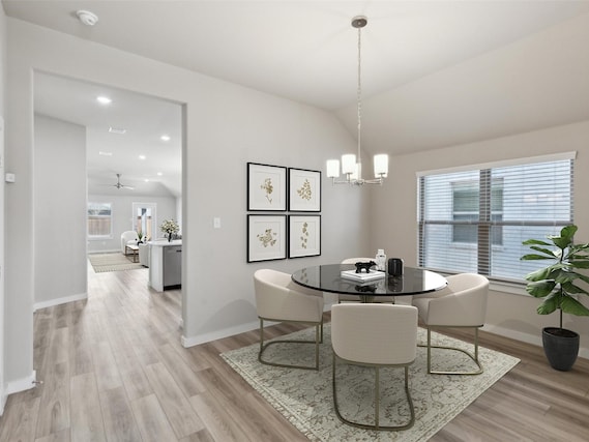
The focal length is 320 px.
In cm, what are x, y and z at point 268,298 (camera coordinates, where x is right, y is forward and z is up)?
(-23, 287, -70)

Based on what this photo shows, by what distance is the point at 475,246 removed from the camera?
3884 mm

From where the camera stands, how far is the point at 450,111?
11.8 ft

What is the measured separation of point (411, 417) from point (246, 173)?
9.27ft

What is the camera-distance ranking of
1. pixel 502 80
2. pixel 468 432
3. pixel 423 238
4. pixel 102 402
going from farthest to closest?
pixel 423 238, pixel 502 80, pixel 102 402, pixel 468 432

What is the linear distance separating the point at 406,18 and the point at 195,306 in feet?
10.7

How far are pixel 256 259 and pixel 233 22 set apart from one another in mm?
2404

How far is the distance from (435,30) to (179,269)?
5282mm

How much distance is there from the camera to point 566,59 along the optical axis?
2613 millimetres

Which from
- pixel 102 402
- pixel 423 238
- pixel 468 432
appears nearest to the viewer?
pixel 468 432

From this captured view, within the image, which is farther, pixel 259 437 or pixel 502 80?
pixel 502 80

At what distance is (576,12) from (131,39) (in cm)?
353

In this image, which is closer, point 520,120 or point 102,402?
point 102,402

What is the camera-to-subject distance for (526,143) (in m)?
3.36

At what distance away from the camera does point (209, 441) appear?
1915 millimetres

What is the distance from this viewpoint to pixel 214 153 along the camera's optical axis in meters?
3.50

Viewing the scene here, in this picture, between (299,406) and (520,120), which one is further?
(520,120)

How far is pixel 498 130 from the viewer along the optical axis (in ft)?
11.5

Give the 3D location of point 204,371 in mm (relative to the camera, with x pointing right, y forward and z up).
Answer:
(-780, 2786, -1306)

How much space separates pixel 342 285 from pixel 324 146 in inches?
98.4

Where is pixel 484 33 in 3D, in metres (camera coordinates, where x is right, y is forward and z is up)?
(1.58, 2.56, 1.55)

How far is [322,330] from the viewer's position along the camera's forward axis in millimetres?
3494

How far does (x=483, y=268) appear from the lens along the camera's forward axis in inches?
149
